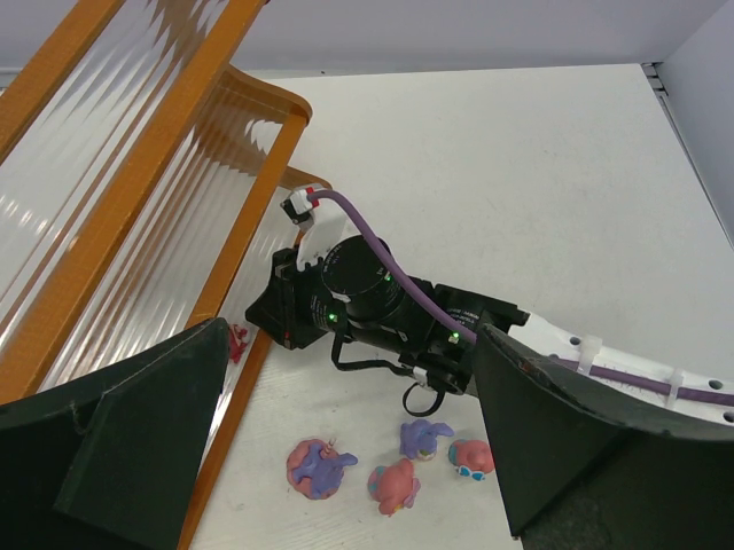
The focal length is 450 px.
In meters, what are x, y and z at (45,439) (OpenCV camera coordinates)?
(-0.048, 0.024, 0.066)

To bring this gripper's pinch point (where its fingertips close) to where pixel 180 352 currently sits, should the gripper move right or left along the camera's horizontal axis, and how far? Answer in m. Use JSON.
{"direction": "left", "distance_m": 0.042}

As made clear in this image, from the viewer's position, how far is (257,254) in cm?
57.1

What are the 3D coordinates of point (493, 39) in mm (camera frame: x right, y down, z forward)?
(215, -402, 746)

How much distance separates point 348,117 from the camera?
0.676 metres

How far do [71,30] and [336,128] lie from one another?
1.283 ft

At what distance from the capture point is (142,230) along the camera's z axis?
0.546 meters

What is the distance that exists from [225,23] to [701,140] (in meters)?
0.871

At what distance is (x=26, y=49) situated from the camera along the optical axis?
0.597m

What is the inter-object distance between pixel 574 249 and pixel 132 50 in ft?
1.977

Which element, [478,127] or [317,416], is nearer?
[317,416]

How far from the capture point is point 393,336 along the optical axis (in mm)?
371

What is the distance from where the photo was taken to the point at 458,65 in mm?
789

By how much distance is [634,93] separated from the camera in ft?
2.653

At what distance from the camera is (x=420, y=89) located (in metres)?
0.719

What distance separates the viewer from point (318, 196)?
0.410 metres

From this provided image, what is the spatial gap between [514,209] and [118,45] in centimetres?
53.2

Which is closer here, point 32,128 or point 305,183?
point 32,128

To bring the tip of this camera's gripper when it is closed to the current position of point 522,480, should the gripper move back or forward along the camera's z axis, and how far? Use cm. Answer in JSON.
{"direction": "back", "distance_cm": 4.8}

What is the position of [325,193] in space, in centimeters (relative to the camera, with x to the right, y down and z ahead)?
(-3.6, -7.9, 40.9)

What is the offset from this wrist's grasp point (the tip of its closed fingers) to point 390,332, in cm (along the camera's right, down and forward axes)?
(2.6, 2.6, 22.1)

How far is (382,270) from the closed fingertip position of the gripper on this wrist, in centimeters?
18.2

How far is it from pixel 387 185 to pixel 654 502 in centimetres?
61.2

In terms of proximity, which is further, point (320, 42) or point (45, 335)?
point (320, 42)

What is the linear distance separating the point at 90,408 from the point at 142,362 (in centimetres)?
2.5

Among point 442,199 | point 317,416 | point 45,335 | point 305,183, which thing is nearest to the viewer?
point 45,335

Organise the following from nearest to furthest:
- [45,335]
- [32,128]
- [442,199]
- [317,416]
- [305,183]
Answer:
[45,335]
[32,128]
[317,416]
[305,183]
[442,199]
